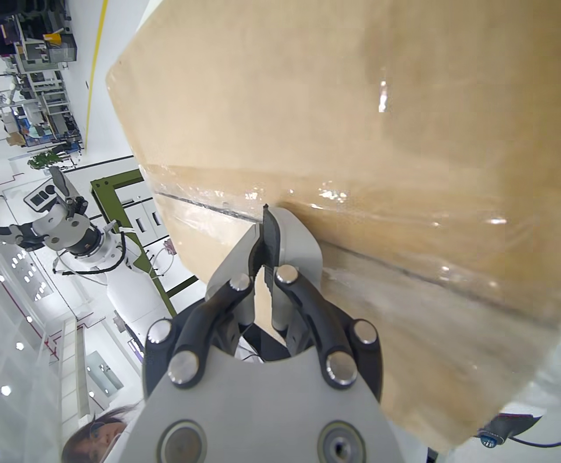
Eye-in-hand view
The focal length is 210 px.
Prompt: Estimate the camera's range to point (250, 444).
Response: It's about 1.6 in away.

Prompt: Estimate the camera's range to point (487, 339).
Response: It's about 2.6 in away.

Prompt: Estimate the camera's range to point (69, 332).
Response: It's about 174.5 in away.

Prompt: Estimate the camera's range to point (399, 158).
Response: It's about 2.6 in away.

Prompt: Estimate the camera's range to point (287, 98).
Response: It's about 3.2 in away.

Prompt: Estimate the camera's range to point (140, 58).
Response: It's about 5.4 in away.

